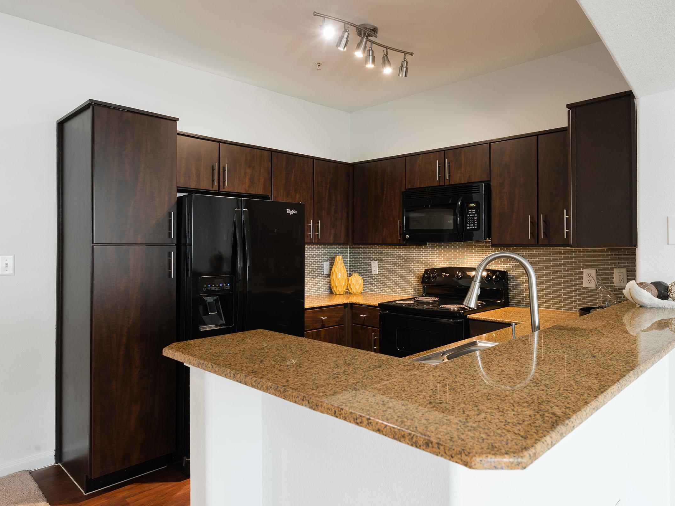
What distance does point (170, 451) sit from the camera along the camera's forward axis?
272 cm

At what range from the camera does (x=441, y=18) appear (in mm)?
2610

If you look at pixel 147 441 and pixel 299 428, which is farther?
pixel 147 441

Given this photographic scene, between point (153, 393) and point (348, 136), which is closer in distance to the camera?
point (153, 393)

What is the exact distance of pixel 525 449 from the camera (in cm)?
55

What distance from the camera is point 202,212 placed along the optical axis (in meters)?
2.71

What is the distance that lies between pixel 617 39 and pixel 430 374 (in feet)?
4.61

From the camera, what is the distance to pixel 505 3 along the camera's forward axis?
2445mm

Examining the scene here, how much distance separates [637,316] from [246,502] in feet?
4.62

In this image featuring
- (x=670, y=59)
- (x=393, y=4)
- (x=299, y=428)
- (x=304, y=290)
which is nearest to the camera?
(x=299, y=428)

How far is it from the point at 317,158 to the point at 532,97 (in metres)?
1.74

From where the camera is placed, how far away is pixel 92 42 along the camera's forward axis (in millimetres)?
2923

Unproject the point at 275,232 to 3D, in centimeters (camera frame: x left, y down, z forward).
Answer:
(41, -13, 306)

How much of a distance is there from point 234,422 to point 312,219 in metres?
2.83

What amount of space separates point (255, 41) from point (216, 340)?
234 cm

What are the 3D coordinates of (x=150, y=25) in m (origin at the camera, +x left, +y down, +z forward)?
(1.11, -1.36, 2.72)

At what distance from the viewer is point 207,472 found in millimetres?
1104

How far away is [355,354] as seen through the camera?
3.44 ft

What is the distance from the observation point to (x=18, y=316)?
8.73 ft

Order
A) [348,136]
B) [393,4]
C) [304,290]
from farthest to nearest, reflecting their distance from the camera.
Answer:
[348,136] > [304,290] > [393,4]

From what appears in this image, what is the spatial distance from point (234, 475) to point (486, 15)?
8.65 ft

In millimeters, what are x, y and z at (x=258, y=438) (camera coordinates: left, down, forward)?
(203, 478, 1172)
